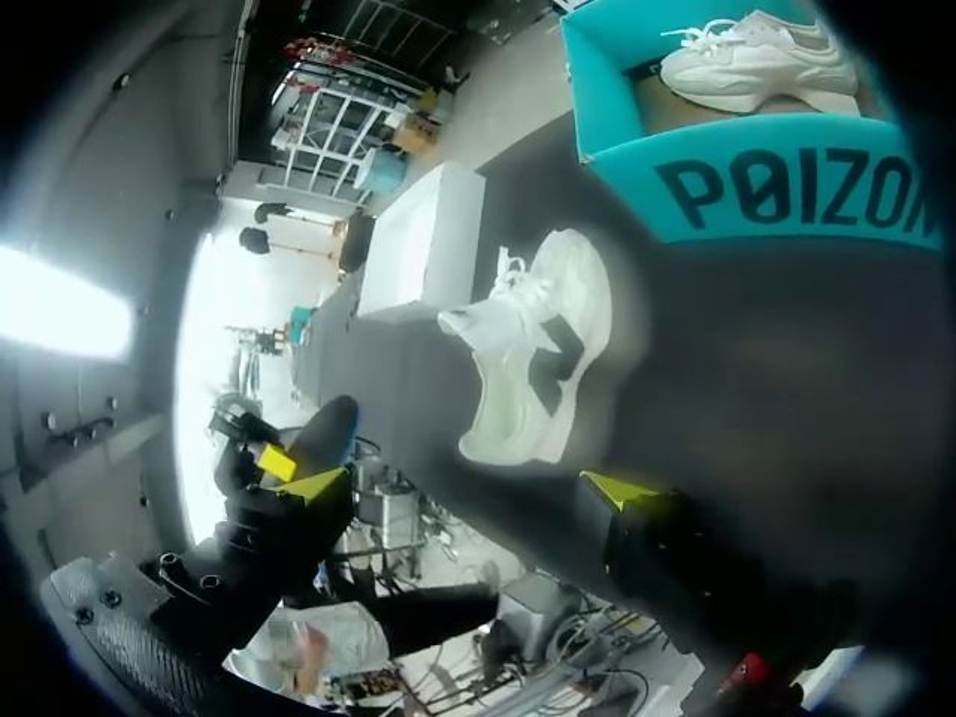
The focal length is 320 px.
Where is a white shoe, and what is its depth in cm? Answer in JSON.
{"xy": [535, 335], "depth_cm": 31.3}
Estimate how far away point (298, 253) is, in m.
4.009
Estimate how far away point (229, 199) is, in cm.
326.5
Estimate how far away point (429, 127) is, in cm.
262.8
